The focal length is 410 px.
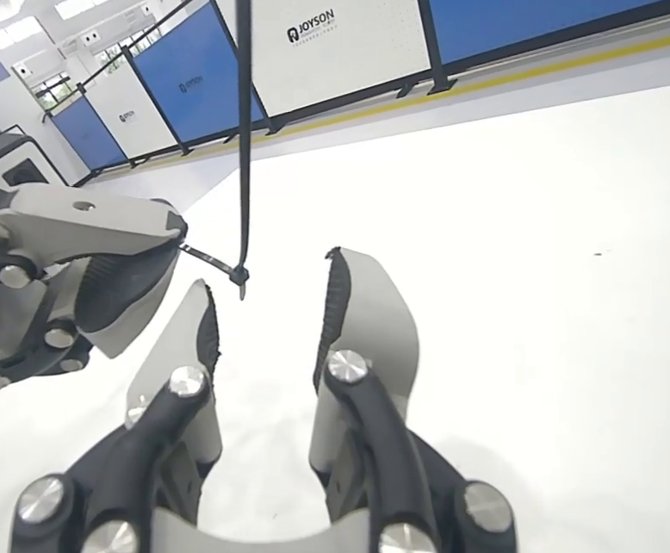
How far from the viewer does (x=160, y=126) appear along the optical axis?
3.357 metres

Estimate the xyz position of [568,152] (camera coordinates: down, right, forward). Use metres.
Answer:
(-0.100, 0.187, 0.356)

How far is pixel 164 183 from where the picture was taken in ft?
10.378

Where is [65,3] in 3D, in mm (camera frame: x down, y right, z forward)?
(-3477, -3406, 4510)

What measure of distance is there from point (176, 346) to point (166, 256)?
0.111ft

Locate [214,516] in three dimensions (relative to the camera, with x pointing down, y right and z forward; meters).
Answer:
(0.133, -0.066, 0.202)

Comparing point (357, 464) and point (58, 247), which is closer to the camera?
point (357, 464)

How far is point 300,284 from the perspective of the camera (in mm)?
348

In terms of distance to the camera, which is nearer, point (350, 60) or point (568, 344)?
point (568, 344)

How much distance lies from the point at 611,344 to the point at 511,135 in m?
0.262

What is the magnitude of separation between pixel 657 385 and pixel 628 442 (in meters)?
0.032

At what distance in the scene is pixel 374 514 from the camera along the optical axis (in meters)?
0.063

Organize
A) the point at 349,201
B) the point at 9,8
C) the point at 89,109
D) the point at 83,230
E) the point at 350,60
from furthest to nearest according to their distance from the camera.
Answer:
1. the point at 9,8
2. the point at 89,109
3. the point at 350,60
4. the point at 349,201
5. the point at 83,230

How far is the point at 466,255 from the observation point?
302mm

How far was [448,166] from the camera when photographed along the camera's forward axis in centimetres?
41.2

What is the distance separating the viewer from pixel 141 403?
7.8 centimetres

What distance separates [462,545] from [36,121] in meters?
4.705

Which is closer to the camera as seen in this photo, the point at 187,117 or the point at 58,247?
the point at 58,247

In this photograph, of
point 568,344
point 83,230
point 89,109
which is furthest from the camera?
point 89,109

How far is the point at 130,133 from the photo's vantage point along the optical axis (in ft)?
11.885

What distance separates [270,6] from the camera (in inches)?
93.01

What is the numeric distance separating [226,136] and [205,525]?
3.331m

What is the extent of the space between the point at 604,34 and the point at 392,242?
215.8cm
